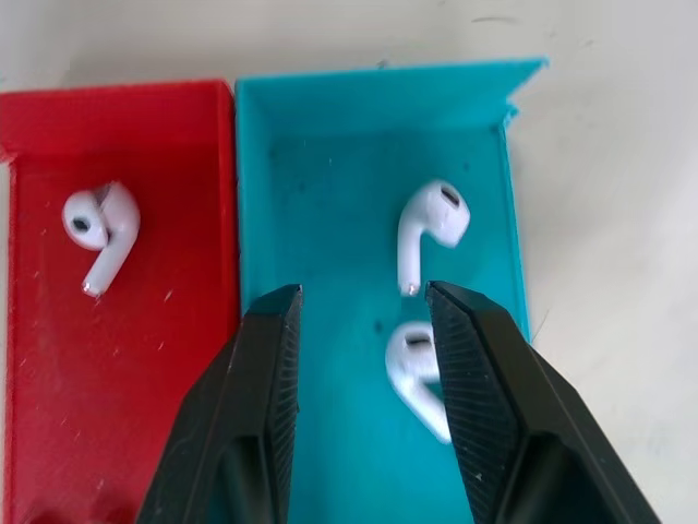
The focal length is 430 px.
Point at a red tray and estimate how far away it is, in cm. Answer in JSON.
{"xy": [103, 370], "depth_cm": 14.7}
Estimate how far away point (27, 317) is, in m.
0.156
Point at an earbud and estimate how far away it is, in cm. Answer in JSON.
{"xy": [100, 217], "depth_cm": 14.3}
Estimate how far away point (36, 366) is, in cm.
15.2
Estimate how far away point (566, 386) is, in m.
0.064
